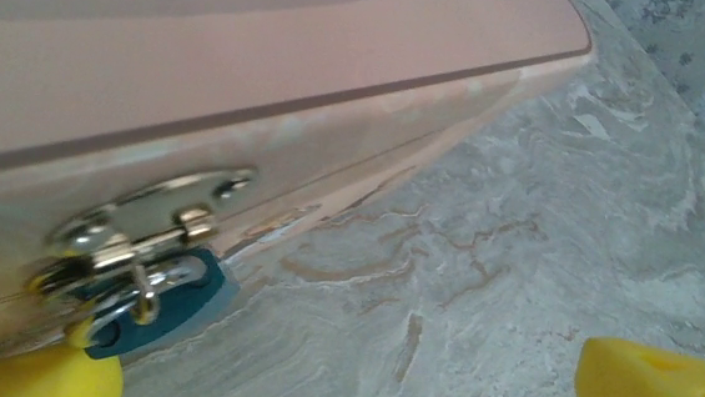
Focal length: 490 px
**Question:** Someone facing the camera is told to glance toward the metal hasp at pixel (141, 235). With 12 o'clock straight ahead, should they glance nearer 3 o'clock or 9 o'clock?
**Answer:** 3 o'clock.

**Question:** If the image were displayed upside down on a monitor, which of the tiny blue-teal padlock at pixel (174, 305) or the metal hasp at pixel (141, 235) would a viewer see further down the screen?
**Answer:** The metal hasp.

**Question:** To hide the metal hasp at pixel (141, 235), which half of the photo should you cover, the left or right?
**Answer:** Left.

